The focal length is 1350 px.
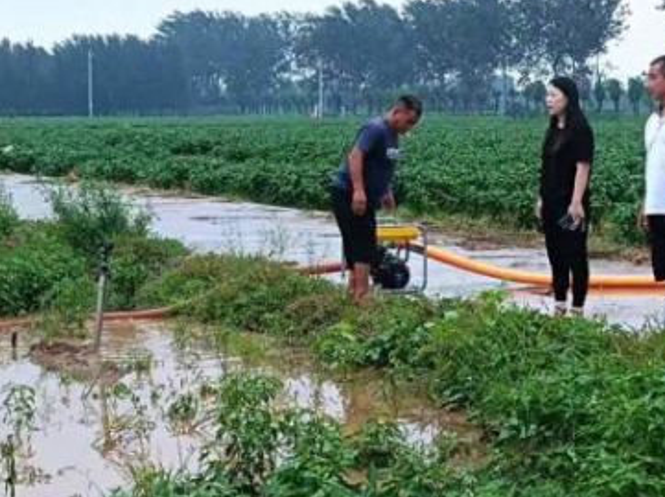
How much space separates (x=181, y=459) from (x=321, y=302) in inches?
126

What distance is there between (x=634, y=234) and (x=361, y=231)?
5655 mm

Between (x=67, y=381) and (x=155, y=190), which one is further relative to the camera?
(x=155, y=190)

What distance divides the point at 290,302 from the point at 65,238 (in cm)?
483

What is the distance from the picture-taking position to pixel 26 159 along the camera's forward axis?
35493 millimetres

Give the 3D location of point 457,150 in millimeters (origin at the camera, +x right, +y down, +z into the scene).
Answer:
(2665, -2096, 28644)

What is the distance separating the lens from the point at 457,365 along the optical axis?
269 inches

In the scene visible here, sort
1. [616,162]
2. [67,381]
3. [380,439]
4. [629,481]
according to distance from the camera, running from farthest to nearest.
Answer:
[616,162], [67,381], [380,439], [629,481]

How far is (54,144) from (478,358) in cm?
3518

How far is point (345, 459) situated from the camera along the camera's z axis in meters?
4.22

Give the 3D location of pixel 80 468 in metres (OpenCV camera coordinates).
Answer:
(-1.08, 0.95, 5.90)

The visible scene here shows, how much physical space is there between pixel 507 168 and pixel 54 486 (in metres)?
16.0

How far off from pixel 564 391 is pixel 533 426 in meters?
0.20

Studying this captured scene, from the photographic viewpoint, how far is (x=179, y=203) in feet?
76.4

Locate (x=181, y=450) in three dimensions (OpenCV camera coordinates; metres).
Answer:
(-0.68, 0.90, 6.12)

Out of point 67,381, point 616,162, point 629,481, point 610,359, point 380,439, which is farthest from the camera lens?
point 616,162

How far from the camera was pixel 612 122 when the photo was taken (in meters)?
63.2

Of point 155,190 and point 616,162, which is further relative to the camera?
point 155,190

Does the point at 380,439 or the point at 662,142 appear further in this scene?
the point at 662,142

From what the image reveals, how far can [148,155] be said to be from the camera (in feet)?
112

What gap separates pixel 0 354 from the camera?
8671mm

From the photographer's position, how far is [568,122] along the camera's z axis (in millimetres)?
7942

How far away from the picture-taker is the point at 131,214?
15216 mm
